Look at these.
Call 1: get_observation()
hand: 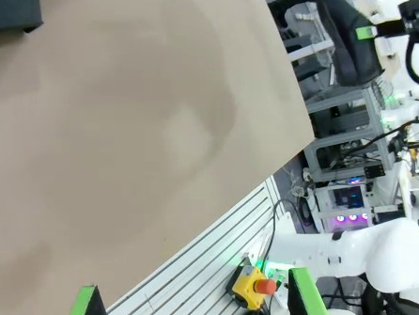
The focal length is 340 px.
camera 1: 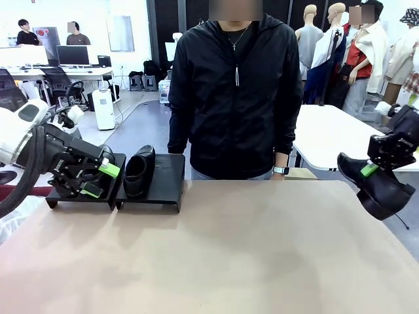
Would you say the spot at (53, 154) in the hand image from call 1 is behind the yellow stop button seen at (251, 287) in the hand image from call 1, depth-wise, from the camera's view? no
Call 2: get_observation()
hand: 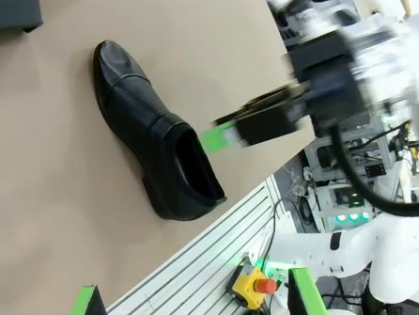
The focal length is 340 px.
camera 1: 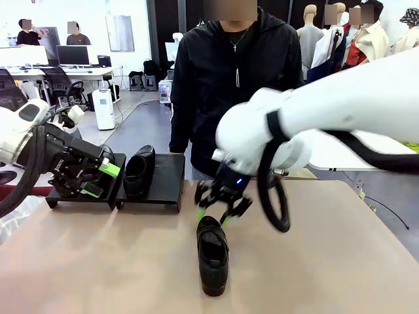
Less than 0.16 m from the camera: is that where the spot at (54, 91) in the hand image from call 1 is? no
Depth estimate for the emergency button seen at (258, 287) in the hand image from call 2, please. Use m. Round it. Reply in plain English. Measured from the camera, the emergency button seen at (258, 287) in the hand image from call 2 is 0.73 m away.
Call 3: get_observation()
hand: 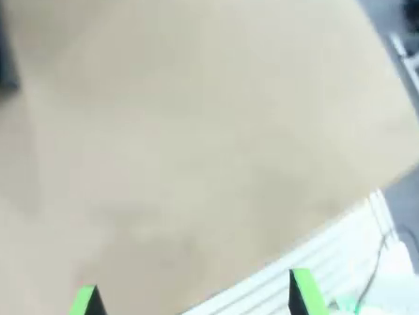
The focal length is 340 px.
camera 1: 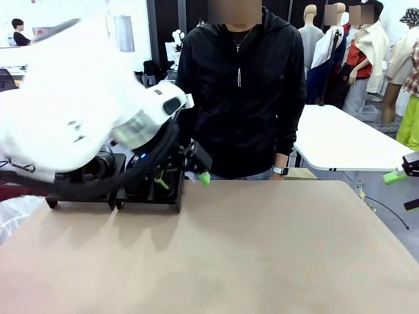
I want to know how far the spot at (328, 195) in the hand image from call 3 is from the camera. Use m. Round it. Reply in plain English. The range from the camera to the spot at (328, 195) in the hand image from call 3 is 0.52 m.
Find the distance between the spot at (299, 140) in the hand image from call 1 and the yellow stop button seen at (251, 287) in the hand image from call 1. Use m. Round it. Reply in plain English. The estimated distance from the yellow stop button seen at (251, 287) in the hand image from call 1 to the spot at (299, 140) in the hand image from call 1 is 0.39 m.
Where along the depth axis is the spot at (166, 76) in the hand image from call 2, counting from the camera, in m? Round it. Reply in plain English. The estimated depth of the spot at (166, 76) in the hand image from call 2 from the camera is 0.55 m.
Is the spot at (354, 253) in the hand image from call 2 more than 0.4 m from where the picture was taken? yes
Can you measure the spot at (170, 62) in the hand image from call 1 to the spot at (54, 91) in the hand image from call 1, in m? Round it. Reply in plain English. distance from the spot at (170, 62) in the hand image from call 1 to the spot at (54, 91) in the hand image from call 1 is roughly 0.22 m
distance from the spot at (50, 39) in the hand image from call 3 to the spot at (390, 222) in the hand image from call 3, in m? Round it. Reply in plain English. As the crow flies, the spot at (50, 39) in the hand image from call 3 to the spot at (390, 222) in the hand image from call 3 is 0.79 m.
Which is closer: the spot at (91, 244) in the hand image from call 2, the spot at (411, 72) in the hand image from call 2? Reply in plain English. Comparing the spot at (91, 244) in the hand image from call 2 with the spot at (411, 72) in the hand image from call 2, the nearer to the camera is the spot at (411, 72) in the hand image from call 2.
